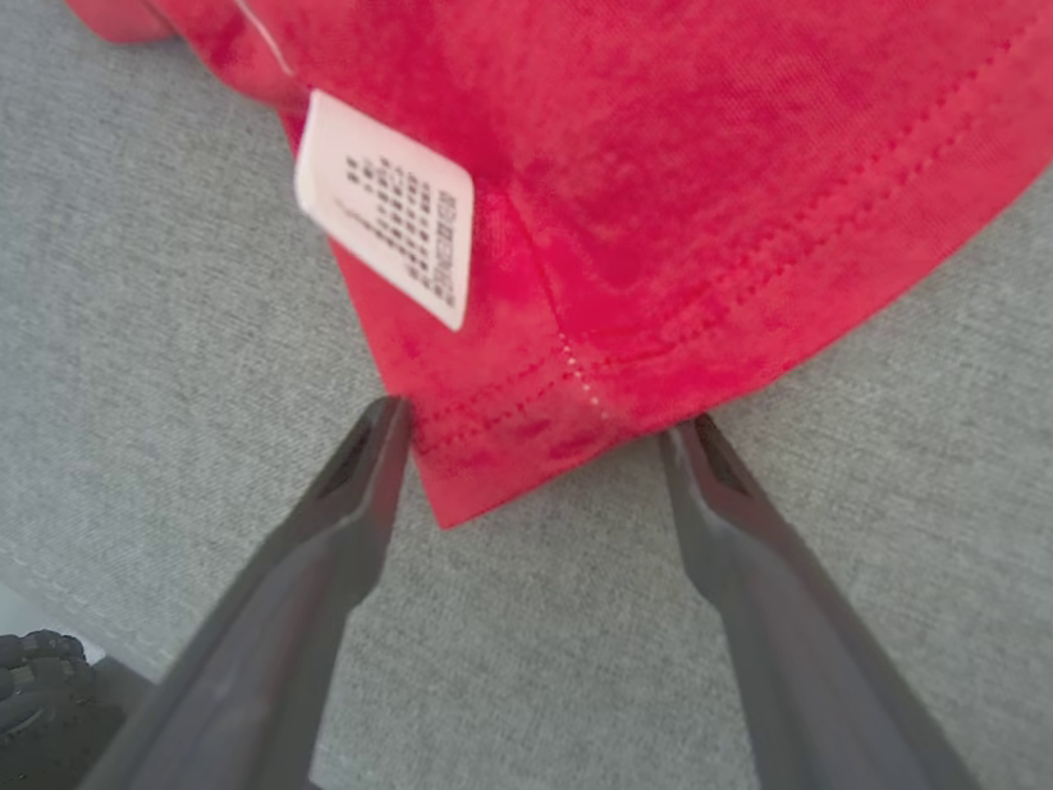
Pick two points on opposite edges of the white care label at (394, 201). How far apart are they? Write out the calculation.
True size ≈ 2.6 cm
Endpoints: (303, 133), (470, 259)
Size in the image = √((470 - 303)² + (259 - 133)²) = 209 px
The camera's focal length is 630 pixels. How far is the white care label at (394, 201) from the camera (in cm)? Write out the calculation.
Distance from the camera = focal length · true size / size in the image = 630 · 2.6 / 209 = 7.8 cm
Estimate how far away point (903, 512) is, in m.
0.093
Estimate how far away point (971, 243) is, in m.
0.095
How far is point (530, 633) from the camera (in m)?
0.105
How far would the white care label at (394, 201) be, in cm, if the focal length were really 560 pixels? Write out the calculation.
Distance from the camera = focal length · true size / size in the image = 560 · 2.6 / 209 = 7.0 cm
